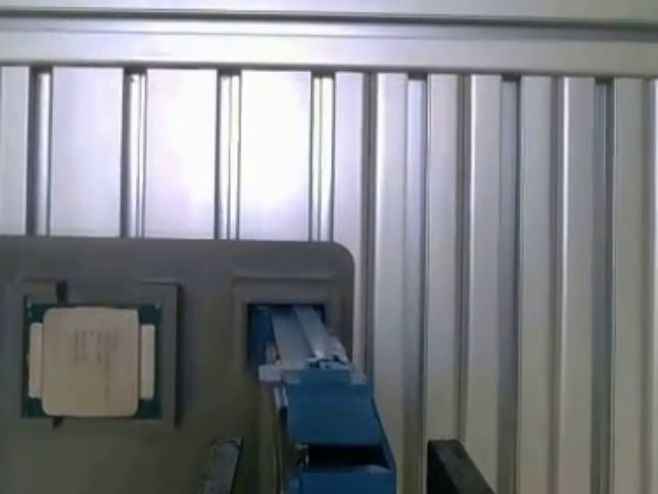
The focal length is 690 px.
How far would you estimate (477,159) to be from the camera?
0.29 metres

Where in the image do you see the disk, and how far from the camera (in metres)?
(327, 463), 0.132 metres

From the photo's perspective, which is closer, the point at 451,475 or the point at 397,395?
the point at 451,475

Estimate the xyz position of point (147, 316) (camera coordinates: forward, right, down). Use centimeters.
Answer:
(26.4, -7.0, 2.7)

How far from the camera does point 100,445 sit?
27.6 cm

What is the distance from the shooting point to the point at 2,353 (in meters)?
0.27

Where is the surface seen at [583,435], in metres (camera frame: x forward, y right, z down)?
(0.302, 0.106, 0.078)

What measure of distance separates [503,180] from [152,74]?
0.508 ft

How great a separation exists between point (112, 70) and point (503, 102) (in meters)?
0.17

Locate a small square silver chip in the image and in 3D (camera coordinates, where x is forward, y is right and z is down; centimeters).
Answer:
(95, 360), at (25.9, -8.9, 4.3)

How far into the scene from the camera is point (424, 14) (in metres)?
0.29

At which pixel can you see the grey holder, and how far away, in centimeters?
[72, 264], 27.1 centimeters

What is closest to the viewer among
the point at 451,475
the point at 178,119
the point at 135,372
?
the point at 451,475

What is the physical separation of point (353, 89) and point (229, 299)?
10.1 cm

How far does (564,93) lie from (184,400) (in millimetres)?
204

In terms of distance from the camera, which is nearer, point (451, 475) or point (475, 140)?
point (451, 475)

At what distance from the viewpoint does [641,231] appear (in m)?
0.30

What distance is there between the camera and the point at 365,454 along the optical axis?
135mm

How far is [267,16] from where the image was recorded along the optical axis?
28.3 cm

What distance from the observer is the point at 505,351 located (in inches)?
11.71
